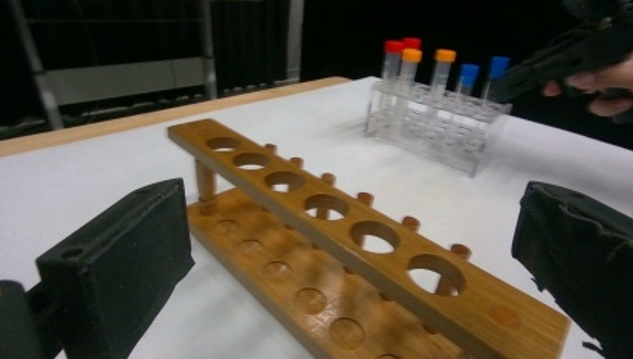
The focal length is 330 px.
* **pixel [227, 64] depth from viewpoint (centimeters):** 239.0
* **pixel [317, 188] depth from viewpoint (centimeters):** 17.7
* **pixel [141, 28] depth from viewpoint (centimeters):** 180.3
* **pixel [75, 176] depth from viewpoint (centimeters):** 32.2
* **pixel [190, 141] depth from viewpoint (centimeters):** 21.4
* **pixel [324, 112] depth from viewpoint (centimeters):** 53.7
